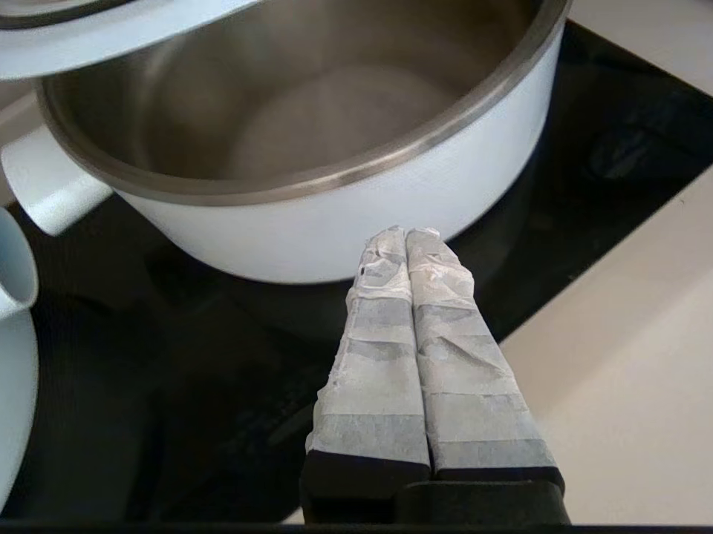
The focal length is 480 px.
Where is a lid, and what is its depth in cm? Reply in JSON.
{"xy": [18, 38], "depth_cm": 17.4}
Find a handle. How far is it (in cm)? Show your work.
Pixel: (58, 191)
Opposite edges: (19, 137), (82, 217)
Size in the image = sqrt((82 - 19)**2 + (217 - 137)**2) = 102 px
Real size ~ 5.9 cm
Depth = focal length * real size / size in the image = 480 * 5.9 / 102 = 27.8 cm
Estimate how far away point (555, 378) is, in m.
0.261
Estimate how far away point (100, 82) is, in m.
0.326
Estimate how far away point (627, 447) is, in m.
0.241
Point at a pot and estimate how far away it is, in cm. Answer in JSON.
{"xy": [319, 121], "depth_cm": 36.8}
